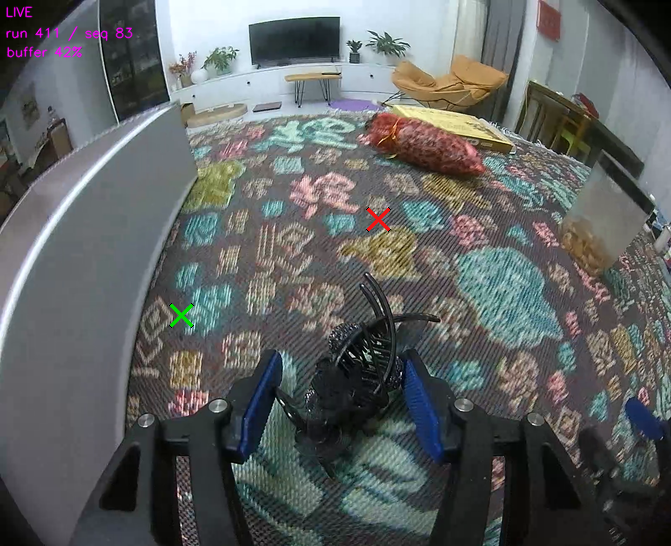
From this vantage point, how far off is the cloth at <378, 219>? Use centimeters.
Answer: about 20.7cm
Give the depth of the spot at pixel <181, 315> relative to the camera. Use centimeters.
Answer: about 15.1cm
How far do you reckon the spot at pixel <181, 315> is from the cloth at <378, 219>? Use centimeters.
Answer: about 16.7cm
